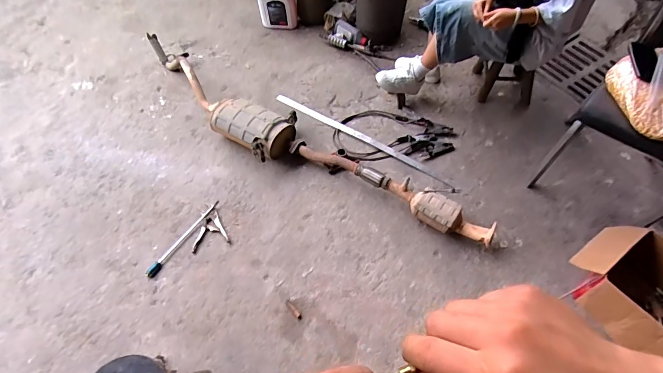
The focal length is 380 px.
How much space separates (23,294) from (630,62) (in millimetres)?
2430

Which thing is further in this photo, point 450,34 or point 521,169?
point 521,169

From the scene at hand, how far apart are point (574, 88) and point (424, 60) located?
3.099 ft

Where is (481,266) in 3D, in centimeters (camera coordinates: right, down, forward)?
(60.4, 32.1, 151.5)

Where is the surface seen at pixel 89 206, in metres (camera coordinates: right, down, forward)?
(-1.130, 0.094, 1.762)

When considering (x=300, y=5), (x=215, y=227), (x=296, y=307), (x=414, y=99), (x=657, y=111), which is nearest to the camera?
(x=657, y=111)

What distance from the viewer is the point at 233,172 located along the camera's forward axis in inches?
70.17

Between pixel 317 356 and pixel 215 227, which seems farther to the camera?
pixel 215 227

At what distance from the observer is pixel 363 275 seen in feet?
4.913

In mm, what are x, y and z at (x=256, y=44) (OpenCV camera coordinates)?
(-452, -854, 2260)

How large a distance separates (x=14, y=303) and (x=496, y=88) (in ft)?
7.867

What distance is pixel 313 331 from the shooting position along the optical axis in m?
1.392

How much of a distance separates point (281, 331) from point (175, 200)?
78.7 cm

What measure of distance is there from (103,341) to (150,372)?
0.490m

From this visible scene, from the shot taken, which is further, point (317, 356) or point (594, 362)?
point (317, 356)

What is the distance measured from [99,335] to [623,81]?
2.045 metres

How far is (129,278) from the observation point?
4.996ft

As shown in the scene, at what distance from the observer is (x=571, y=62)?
202.5cm

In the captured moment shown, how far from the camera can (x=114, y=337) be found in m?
1.420

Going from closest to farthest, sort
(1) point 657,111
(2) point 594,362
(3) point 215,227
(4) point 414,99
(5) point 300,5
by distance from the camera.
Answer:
(2) point 594,362
(1) point 657,111
(3) point 215,227
(4) point 414,99
(5) point 300,5

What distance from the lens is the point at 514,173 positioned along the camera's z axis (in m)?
1.710

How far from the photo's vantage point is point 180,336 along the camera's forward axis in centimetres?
140.8

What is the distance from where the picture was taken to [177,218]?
1.693 meters
